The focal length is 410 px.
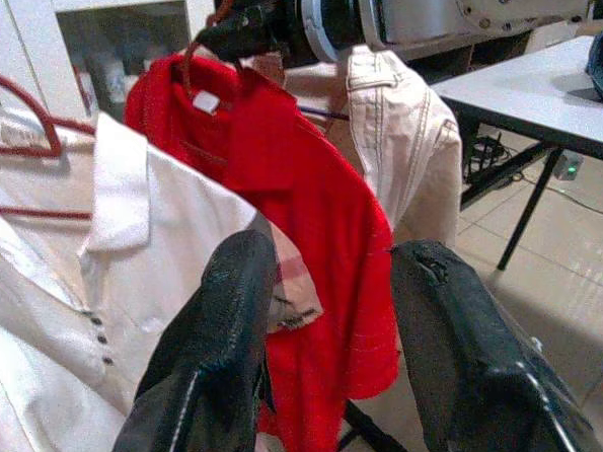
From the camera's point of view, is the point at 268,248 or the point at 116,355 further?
the point at 116,355

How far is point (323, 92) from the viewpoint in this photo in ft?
1.46

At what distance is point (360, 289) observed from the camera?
1.234 ft

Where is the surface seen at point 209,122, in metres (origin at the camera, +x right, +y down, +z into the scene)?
(-0.086, -0.097, 0.381)

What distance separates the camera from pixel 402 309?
93 mm

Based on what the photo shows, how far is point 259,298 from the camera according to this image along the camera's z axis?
0.253ft

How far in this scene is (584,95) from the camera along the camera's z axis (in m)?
0.66

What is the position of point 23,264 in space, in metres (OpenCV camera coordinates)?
(-0.219, 0.030, 0.320)

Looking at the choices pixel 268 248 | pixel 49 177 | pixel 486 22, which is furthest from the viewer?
pixel 49 177

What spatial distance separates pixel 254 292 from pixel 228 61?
0.28m

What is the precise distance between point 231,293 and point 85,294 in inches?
12.33

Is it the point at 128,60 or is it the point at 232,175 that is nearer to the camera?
the point at 232,175

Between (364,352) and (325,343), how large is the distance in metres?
0.04

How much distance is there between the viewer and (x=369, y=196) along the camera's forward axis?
0.33 metres

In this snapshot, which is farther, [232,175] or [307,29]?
[232,175]

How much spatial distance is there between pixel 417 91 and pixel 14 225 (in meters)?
0.39

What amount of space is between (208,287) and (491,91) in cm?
72.7

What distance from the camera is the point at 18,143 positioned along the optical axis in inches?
11.21

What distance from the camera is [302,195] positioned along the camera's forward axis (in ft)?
1.17

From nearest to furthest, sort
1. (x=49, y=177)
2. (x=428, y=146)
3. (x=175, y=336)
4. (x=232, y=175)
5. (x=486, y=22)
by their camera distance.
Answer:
(x=175, y=336)
(x=486, y=22)
(x=49, y=177)
(x=232, y=175)
(x=428, y=146)

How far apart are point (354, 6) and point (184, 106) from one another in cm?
20.1

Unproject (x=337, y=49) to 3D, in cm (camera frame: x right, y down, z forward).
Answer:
(2.4, -11.8, 27.4)

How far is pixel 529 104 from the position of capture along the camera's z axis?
24.92 inches
